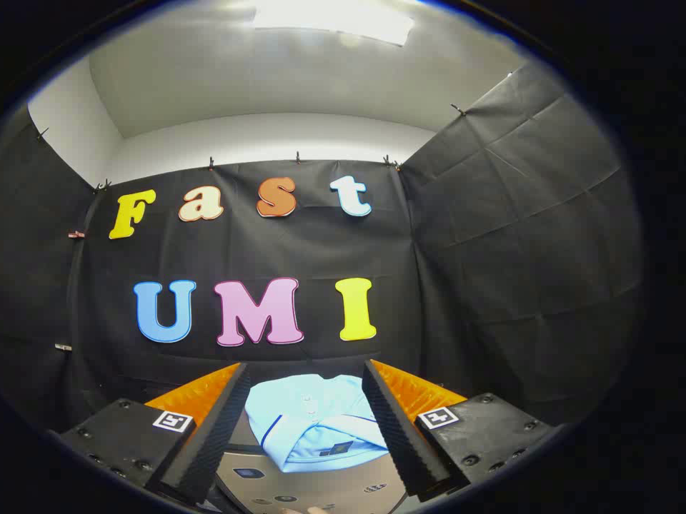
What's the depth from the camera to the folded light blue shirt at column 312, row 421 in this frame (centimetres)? about 28.8 centimetres
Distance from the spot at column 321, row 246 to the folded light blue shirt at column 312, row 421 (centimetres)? about 83.1 centimetres
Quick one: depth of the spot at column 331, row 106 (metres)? about 1.915 metres
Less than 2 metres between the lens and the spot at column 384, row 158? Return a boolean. true
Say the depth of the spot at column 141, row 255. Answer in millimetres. about 802 millimetres
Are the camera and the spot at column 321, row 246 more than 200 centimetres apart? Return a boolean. false
